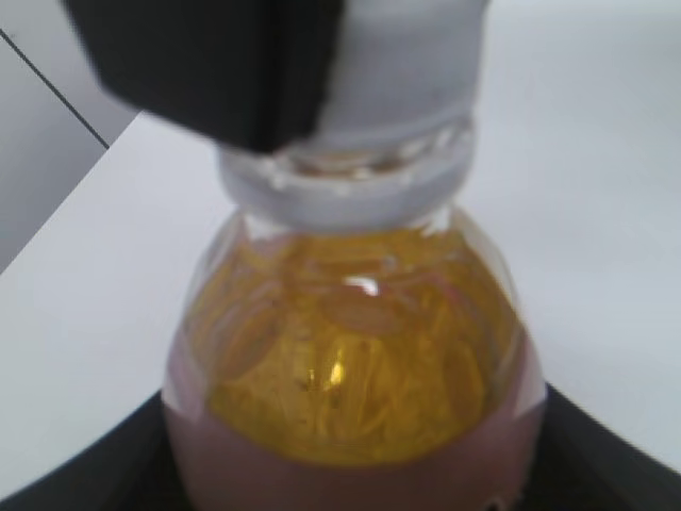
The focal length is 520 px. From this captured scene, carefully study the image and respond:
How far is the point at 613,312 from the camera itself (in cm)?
25.4

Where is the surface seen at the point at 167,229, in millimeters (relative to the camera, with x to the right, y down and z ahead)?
(-127, -6, 384)

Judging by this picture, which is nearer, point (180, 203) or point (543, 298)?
point (543, 298)

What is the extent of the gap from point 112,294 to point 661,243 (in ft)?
1.100

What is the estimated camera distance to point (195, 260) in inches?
14.04

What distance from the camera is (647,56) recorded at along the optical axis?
0.345 m

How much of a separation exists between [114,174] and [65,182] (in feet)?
0.467

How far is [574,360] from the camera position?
0.245 metres

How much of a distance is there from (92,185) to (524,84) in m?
0.354

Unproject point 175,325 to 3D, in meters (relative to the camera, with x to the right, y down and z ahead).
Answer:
(-0.104, 0.055, 0.329)

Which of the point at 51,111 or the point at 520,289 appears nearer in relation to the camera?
the point at 520,289

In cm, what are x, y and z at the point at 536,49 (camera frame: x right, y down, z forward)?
(14.1, -13.6, 38.0)

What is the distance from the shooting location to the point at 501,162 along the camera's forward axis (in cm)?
32.8

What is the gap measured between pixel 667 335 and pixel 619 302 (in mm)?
24

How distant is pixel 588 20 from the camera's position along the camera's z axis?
0.383m

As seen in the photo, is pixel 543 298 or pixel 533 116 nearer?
pixel 543 298

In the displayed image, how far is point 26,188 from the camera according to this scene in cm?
51.7

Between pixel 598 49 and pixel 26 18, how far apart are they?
1.615 feet

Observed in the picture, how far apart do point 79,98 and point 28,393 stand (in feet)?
1.083

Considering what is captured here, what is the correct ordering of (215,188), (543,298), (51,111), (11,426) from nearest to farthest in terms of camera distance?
(543,298) < (11,426) < (215,188) < (51,111)

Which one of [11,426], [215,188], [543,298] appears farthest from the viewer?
[215,188]

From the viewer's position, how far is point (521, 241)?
29.1cm

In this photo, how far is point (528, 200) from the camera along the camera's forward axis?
1.003ft
